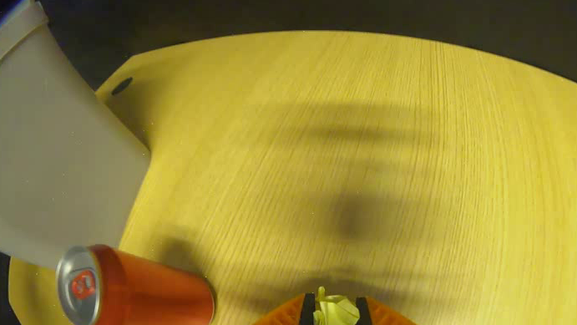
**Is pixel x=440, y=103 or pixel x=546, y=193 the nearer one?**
Pixel x=546, y=193.

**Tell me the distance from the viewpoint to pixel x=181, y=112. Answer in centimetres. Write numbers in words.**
Thirty-one centimetres.

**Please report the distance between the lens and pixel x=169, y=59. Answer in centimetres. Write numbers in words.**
Forty-three centimetres.

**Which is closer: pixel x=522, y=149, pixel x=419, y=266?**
Pixel x=419, y=266.

